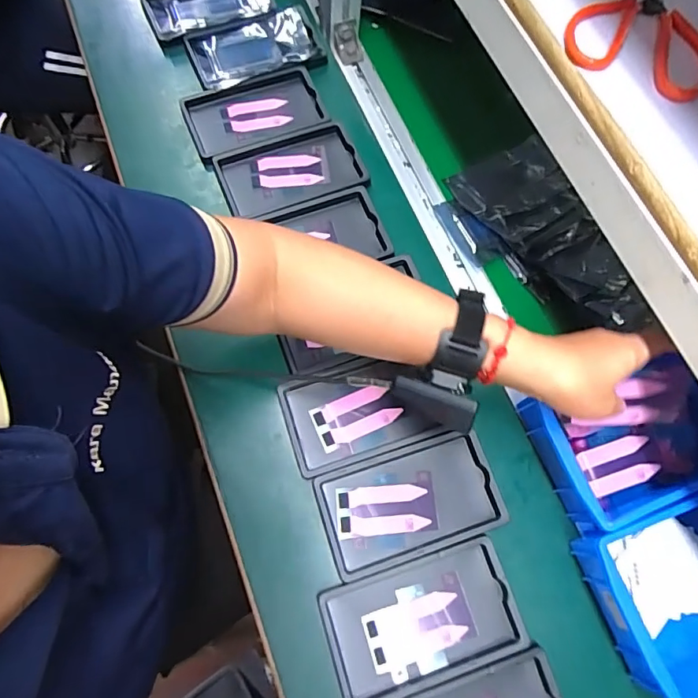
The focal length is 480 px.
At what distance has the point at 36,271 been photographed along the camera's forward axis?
218 mm

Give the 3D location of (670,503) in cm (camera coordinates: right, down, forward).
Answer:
(26.7, 12.9, 40.2)

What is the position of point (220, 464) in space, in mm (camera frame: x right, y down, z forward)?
(-119, 107, 447)

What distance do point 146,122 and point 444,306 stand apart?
447 millimetres

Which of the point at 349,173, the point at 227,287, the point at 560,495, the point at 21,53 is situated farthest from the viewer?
the point at 21,53

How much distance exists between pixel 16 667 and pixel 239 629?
77.0 cm

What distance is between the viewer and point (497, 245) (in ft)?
1.74

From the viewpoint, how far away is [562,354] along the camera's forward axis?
0.35m

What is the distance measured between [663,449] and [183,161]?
578 millimetres

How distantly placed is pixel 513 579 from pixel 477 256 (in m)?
0.33

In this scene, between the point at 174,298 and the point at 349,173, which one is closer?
the point at 174,298

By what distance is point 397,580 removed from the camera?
0.42 m

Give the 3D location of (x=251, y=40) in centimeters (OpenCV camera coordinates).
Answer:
(-12.3, -38.9, 61.0)

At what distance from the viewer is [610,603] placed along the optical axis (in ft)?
1.33

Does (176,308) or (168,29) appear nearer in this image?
(176,308)

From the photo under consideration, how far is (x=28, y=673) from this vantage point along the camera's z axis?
0.649 feet

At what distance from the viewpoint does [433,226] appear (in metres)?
0.55

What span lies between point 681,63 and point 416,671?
0.50 m

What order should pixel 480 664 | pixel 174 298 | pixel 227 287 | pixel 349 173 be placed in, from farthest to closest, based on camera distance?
pixel 349 173 → pixel 480 664 → pixel 227 287 → pixel 174 298

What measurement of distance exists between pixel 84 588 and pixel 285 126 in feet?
1.66

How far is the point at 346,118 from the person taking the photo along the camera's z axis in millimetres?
588

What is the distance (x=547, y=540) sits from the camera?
439mm
